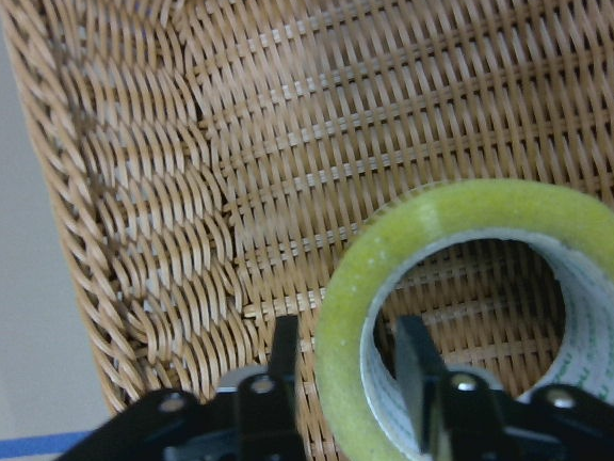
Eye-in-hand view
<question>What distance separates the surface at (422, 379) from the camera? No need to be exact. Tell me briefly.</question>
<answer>Depth: 5 inches.</answer>
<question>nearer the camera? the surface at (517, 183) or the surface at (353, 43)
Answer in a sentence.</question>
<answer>That's the surface at (517, 183).</answer>
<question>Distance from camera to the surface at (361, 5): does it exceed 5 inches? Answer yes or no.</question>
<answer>Yes</answer>
